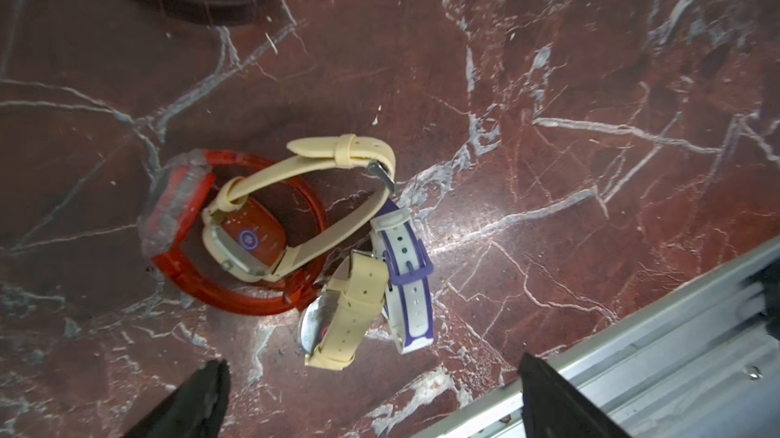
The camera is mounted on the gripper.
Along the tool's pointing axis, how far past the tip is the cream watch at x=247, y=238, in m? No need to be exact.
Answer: 0.05 m
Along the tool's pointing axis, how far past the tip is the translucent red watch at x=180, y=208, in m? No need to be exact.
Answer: 0.04 m
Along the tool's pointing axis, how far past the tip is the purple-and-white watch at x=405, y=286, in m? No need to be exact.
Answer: 0.04 m
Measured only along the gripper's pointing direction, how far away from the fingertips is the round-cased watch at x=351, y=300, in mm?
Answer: 26 mm
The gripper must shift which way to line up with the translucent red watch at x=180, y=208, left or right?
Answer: left
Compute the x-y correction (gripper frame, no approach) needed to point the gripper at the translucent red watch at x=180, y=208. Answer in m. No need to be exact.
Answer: left 0.07 m and up 0.03 m
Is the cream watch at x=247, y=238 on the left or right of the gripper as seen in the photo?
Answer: left
